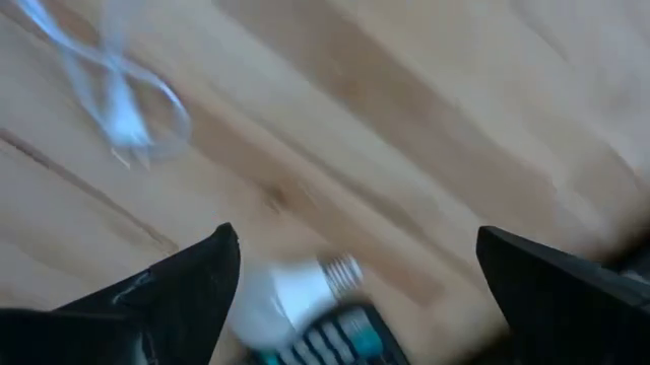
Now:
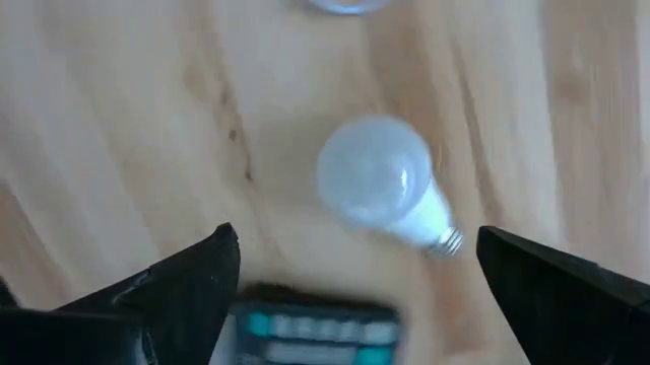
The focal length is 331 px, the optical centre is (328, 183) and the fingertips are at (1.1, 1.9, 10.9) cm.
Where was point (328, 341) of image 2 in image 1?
[325, 348]
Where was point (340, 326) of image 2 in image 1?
[324, 333]
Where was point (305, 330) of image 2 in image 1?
[304, 352]
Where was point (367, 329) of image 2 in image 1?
[342, 324]
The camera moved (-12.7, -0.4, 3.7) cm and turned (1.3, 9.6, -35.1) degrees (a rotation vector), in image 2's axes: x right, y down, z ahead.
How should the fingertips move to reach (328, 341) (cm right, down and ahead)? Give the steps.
Same point in image 1: (325, 348)
Lens distortion: small
Corrected for the turn = (325, 348) rotated by (-1.3, -9.6, 35.1) degrees = (169, 313)
Disparity in x = 169 - 328 = -159 px
Pixels from centre = 169 - 328 = -159 px
Depth = (focal length * move right - pixels from centre * move ahead) / disparity = (331 * (-12.7) - (-159) * 3.7) / (-159) = (-4203.7 - (-588.3)) / (-159) = -3615.4 / (-159) = 22.7 cm
Right of the camera = (x - centre x) * depth / focal length = (328 - 328) * 22.7 / 331 = 0.0 cm
Down from the camera = (y - centre y) * depth / focal length = (341 - 183) * 22.7 / 331 = 10.8 cm
Offset = (right, down, depth) - fingertips = (0.0, 10.8, 22.7) - (1.1, 1.9, 10.9) = (-1.1, 8.9, 11.8) cm
Would closing now pinch that exact spot? no
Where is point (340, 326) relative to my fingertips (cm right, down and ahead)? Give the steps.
Same point in image 1: (324, 333)
Lens distortion: small
Corrected for the turn = (324, 333) rotated by (-1.3, -9.6, 35.1) degrees = (178, 300)
Disparity in x = 178 - 340 = -162 px
Pixels from centre = 178 - 328 = -150 px
Depth = (focal length * move right - pixels from centre * move ahead) / disparity = (331 * (-12.7) - (-150) * 3.7) / (-162) = (-4203.7 - (-555)) / (-162) = -3648.7 / (-162) = 22.5 cm
Right of the camera = (x - centre x) * depth / focal length = (340 - 328) * 22.5 / 331 = 0.8 cm
Down from the camera = (y - centre y) * depth / focal length = (326 - 183) * 22.5 / 331 = 9.7 cm
Offset = (right, down, depth) - fingertips = (0.8, 9.7, 22.5) - (1.1, 1.9, 10.9) = (-0.3, 7.8, 11.6) cm
Would closing now pinch that exact spot? no
